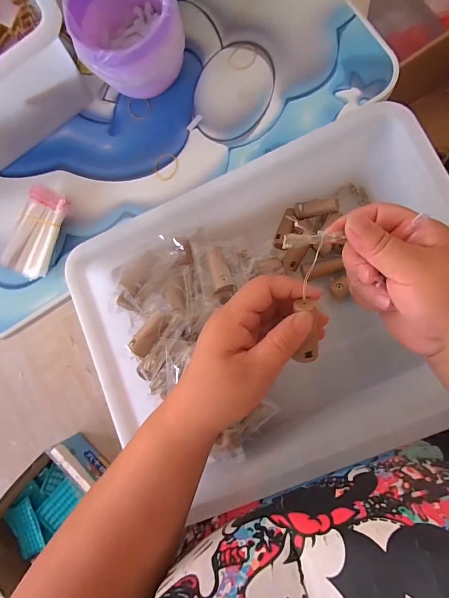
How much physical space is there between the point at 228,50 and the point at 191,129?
0.359ft

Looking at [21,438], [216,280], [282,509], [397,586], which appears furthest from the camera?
[21,438]

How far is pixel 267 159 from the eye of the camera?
0.351 metres

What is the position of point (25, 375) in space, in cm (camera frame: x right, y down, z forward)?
(-58.4, 22.4, 102.5)

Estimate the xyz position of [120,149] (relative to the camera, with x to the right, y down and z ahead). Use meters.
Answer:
(-0.129, -0.187, 0.421)

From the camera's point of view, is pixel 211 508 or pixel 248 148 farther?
pixel 248 148

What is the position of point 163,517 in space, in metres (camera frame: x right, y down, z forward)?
(-0.041, 0.148, 0.237)

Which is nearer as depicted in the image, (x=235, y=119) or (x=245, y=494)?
(x=245, y=494)

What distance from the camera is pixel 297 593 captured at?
19.6cm

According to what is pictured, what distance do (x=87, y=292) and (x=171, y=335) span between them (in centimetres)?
9.8

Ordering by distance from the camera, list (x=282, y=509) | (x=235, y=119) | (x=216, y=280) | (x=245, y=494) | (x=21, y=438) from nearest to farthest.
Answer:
(x=282, y=509) → (x=245, y=494) → (x=216, y=280) → (x=235, y=119) → (x=21, y=438)

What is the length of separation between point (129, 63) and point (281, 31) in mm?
192

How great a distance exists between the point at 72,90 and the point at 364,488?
19.30 inches

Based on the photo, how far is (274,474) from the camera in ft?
1.045

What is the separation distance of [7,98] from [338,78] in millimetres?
359

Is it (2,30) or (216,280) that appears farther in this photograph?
(2,30)

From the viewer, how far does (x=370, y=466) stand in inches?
9.89

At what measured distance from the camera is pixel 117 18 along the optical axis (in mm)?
381

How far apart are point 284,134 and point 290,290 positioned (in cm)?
23.1

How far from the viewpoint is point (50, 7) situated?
326 mm

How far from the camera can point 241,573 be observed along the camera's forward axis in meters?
0.210

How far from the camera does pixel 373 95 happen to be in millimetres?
370

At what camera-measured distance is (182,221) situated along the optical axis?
1.205ft
